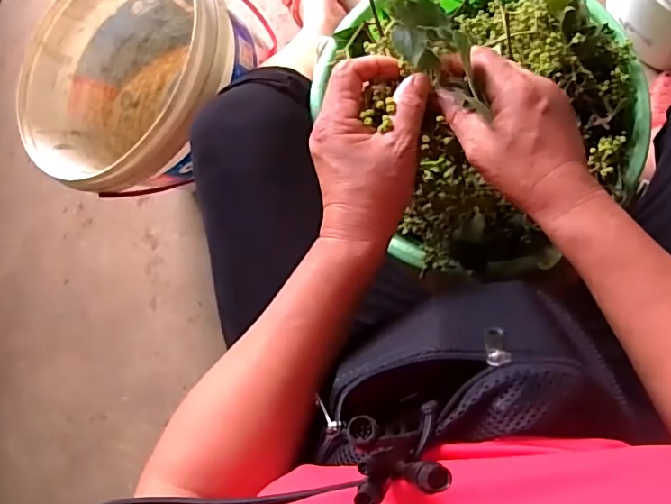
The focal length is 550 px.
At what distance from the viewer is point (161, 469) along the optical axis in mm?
318

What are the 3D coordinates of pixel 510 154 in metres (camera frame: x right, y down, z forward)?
(0.106, -0.063, 0.328)

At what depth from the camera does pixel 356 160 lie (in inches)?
13.89

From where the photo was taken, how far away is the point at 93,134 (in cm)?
77.4

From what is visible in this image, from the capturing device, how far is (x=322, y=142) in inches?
14.09

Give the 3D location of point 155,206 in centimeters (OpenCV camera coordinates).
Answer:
(-33.2, -9.1, 98.6)

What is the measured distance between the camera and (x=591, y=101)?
0.46m

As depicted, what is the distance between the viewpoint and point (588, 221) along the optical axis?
12.25 inches

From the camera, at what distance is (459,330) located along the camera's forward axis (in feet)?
1.05

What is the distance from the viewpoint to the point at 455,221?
1.556 feet

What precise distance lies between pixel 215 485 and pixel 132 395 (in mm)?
742

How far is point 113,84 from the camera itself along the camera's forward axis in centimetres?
81.0

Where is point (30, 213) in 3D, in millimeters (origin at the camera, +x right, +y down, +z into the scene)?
(-658, -106, 1061)
